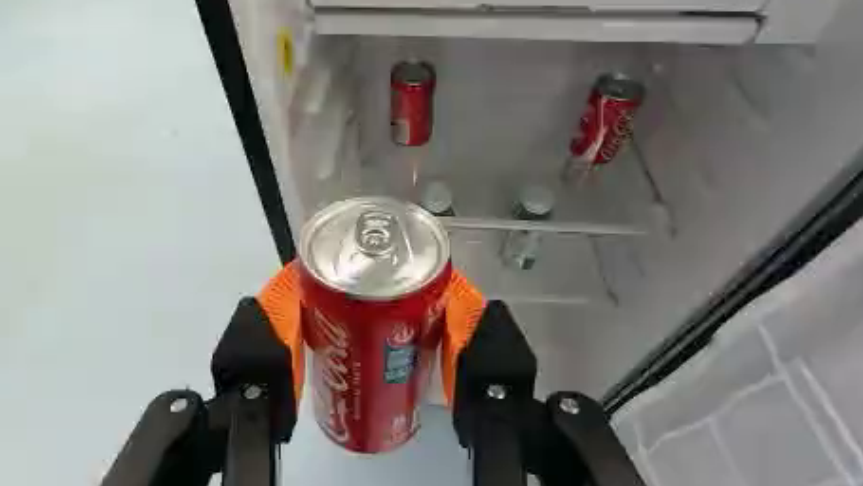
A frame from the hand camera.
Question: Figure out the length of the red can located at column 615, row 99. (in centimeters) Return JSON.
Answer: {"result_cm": 11.6}

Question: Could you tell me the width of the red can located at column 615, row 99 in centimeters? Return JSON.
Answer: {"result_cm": 5.9}

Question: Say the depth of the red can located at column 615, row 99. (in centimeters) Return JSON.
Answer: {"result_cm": 51.8}

